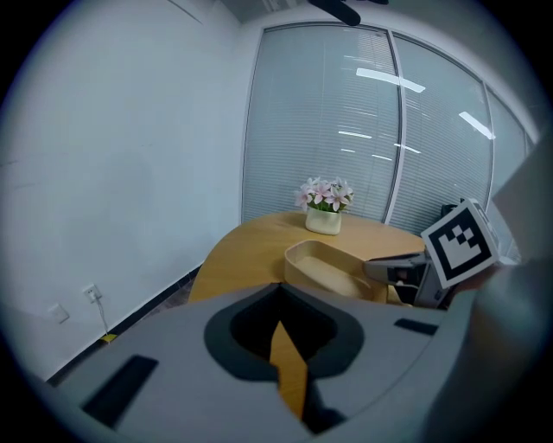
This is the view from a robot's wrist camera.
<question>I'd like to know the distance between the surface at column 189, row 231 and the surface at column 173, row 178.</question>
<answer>Just about 37.0 cm.</answer>
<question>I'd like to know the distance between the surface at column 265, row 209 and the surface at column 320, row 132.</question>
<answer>Just about 64.7 cm.</answer>
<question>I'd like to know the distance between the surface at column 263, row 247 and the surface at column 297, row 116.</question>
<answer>Just about 85.7 cm.</answer>
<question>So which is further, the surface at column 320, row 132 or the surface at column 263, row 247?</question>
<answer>The surface at column 320, row 132 is further away.</answer>
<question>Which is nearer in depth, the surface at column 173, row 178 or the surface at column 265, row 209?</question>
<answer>The surface at column 173, row 178, by the look of it.</answer>
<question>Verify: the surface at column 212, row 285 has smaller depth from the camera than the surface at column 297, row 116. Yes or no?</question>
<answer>yes</answer>
